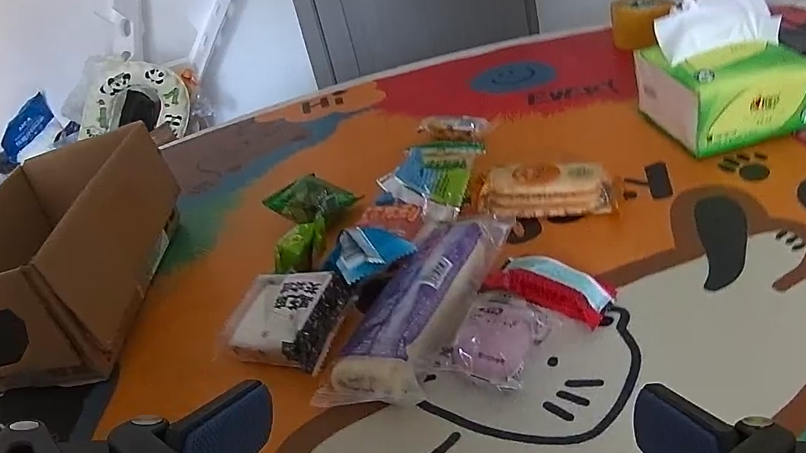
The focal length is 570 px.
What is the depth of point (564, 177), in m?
0.358
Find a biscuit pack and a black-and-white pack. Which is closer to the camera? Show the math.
Biscuit pack: pixel (545, 190), depth ≈ 35.5 cm
Black-and-white pack: pixel (289, 320), depth ≈ 29.0 cm
Compare the depths: 29.0 < 35.5
Closer: black-and-white pack
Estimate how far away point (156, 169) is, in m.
0.413
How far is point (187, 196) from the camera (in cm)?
50.8
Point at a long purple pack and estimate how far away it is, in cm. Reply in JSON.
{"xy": [426, 297], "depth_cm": 27.9}
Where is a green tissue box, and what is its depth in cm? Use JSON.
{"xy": [727, 95], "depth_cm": 36.1}
